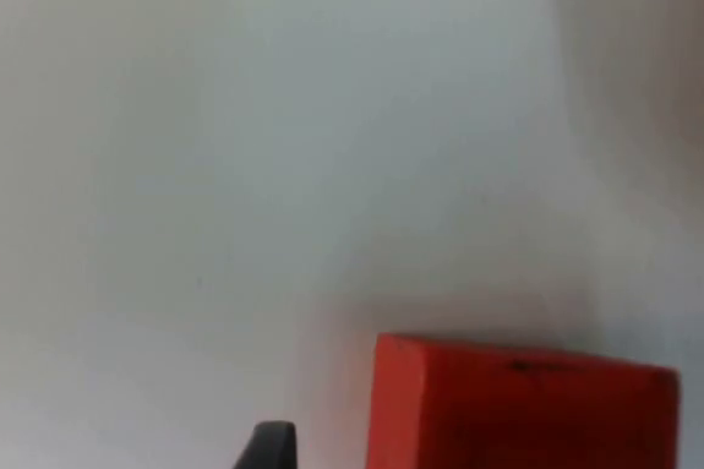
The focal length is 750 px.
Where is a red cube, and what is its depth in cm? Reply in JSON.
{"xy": [520, 443], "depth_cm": 13.7}
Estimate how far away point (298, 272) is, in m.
0.18
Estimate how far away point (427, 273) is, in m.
0.19
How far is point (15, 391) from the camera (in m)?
0.17
